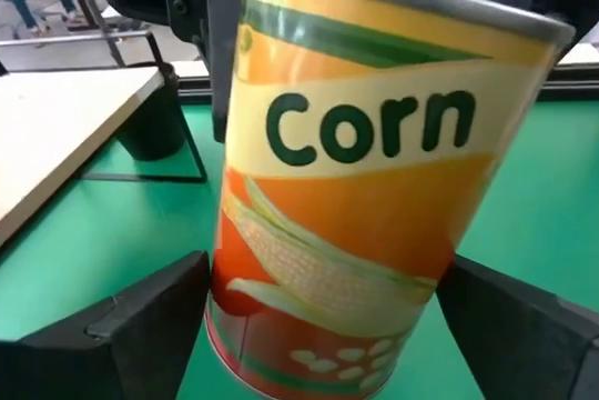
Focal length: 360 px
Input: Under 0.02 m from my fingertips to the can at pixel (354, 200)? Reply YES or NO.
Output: NO
